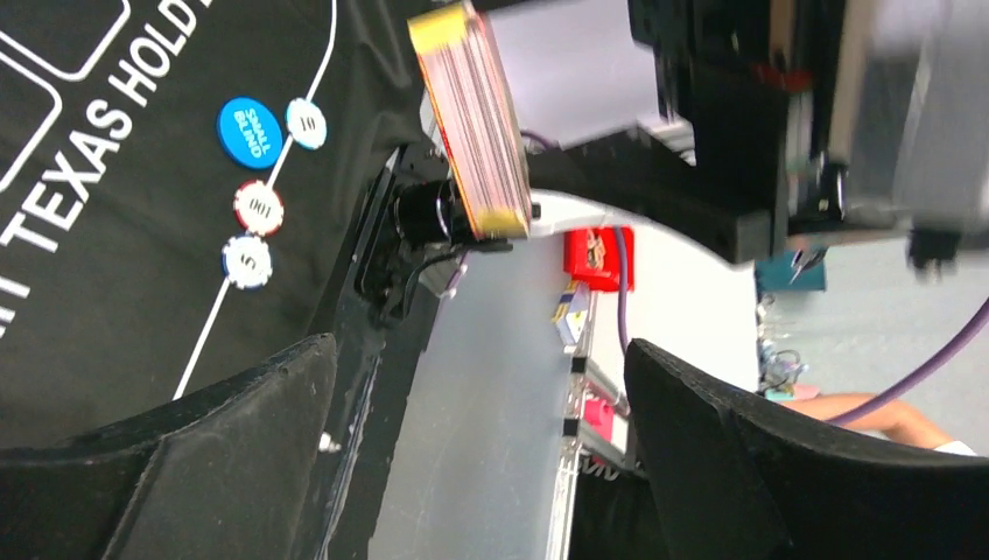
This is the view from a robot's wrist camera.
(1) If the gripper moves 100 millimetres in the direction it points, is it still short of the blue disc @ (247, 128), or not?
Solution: yes
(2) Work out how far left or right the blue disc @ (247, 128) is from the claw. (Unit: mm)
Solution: left 172 millimetres
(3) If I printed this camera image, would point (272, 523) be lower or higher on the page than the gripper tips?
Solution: lower
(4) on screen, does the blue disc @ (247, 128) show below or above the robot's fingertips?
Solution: above
